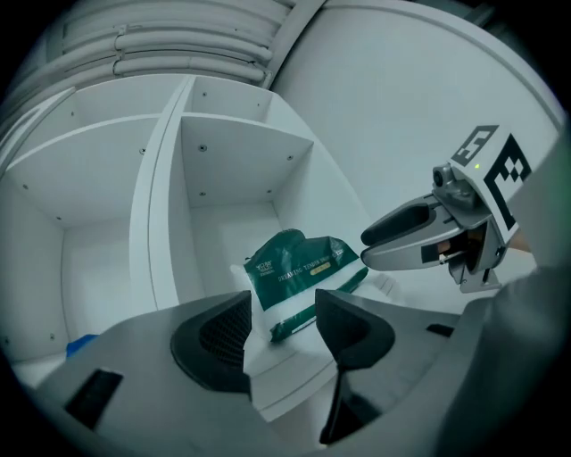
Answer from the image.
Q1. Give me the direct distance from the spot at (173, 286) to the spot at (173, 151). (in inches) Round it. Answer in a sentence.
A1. The Euclidean distance from the spot at (173, 286) to the spot at (173, 151) measures 5 inches.

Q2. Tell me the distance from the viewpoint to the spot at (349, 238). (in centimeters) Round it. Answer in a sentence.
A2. In this image, the depth of the spot at (349, 238) is roughly 25 centimeters.

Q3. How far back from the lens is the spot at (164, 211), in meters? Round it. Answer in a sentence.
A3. In camera coordinates, the spot at (164, 211) has a depth of 0.08 meters.

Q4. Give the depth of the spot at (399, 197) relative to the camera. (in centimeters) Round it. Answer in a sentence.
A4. The range from the camera to the spot at (399, 197) is 40 centimeters.

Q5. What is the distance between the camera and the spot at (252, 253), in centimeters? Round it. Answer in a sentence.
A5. In this image, the depth of the spot at (252, 253) is roughly 35 centimeters.

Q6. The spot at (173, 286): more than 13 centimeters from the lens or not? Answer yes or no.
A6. No

